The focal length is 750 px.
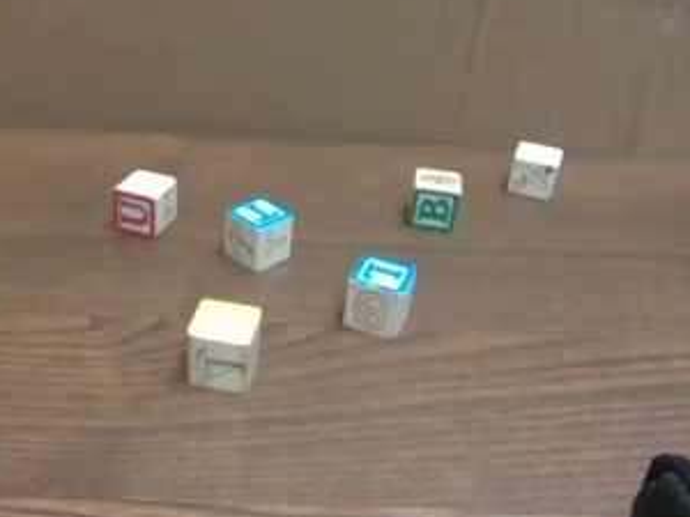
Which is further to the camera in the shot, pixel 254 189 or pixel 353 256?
pixel 254 189

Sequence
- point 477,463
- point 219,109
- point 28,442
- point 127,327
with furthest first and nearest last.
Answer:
point 219,109 → point 127,327 → point 477,463 → point 28,442

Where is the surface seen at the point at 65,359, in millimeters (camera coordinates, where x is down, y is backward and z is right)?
(50, -355, -138)

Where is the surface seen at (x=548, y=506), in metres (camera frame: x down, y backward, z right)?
(0.101, -0.323, 0.081)

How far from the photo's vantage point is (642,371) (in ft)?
1.342

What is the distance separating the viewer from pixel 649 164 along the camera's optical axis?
64.9 centimetres

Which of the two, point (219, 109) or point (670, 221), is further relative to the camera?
point (219, 109)

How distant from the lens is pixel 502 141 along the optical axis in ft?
2.137

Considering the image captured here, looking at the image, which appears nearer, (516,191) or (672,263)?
(672,263)

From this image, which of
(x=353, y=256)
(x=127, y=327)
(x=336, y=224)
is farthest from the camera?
(x=336, y=224)

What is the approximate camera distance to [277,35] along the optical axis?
589 millimetres

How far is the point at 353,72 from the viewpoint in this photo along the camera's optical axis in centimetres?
60.9

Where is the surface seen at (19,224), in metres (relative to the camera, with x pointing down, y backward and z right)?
(-0.022, -0.457, -0.210)

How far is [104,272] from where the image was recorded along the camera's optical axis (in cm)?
42.3

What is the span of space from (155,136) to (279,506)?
381 mm

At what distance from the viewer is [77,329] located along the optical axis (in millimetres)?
377

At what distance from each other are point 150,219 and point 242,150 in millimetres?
157

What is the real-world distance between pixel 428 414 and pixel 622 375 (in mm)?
110

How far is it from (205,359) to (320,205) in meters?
0.205

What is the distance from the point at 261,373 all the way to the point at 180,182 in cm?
21.5

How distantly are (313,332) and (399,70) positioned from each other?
29.0cm

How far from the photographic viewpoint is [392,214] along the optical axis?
52.5cm

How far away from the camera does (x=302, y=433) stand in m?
0.337
